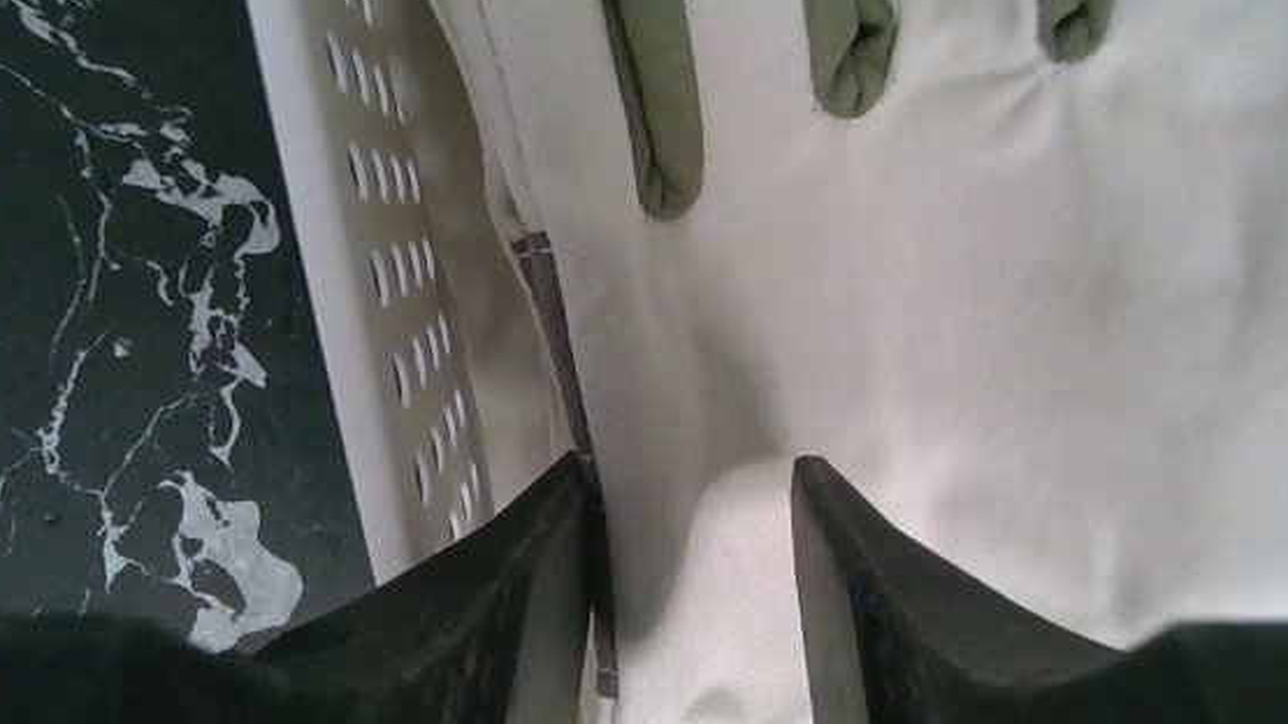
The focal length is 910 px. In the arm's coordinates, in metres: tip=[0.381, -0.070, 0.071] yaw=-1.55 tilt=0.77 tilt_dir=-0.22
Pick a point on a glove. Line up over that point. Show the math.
Glove: pixel (910, 126)
Where the gripper would land: (694, 474)
Error right in the image ≈ 0.032 m
Error up in the image ≈ 0.056 m
Image right, in the arm's axes = (cos(yaw), sin(yaw)) = (cos(-1.55), sin(-1.55)) = (0.021, -1.000)
Image up, in the arm's axes = (-sin(yaw), cos(yaw)) = (1.000, 0.021)
Move = error right × image right + error up × image up = 0.032 × (0.021, -1.000) + 0.056 × (1.000, 0.021) = (0.057, -0.031) m
Goal = tip + move = (0.381, -0.070) + (0.057, -0.031) = (0.438, -0.101) m
Length of the move = √(0.057² + (-0.031)²) = 0.065 m
Already lined up (within 0.02 m)? 0.065 ≥ 0.02, so no
